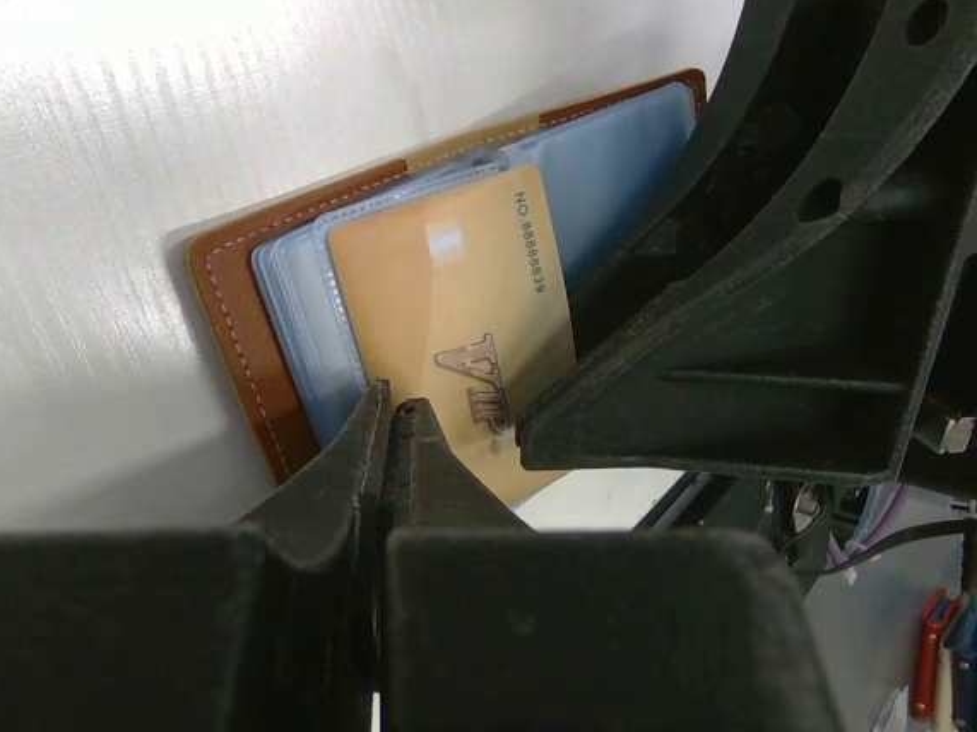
Prompt: Would the leather cover at (218, 257) be right of centre in a horizontally flipped copy of this image?
Response: Yes.

Prompt: The leather cover at (218, 257) should sit in the middle of the final image. Adding canvas is not allowed, only trimming: which side, right or left?
Response: Right.

